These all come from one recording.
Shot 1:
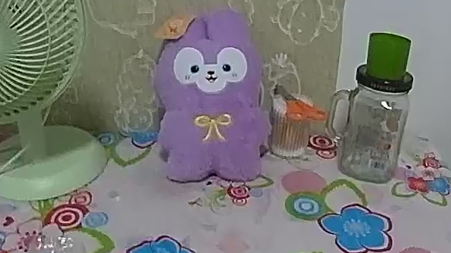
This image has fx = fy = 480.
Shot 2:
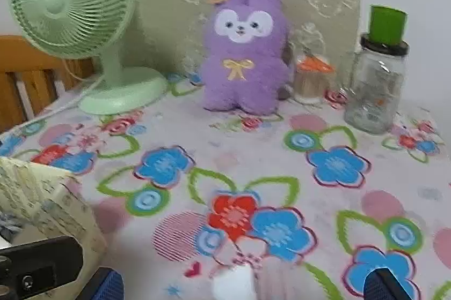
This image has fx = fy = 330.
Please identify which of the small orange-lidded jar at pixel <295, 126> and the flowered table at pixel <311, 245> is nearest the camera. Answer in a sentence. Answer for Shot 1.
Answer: The flowered table is nearer the lens.
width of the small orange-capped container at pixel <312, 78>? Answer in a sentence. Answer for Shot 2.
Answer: It measures about 61 millimetres.
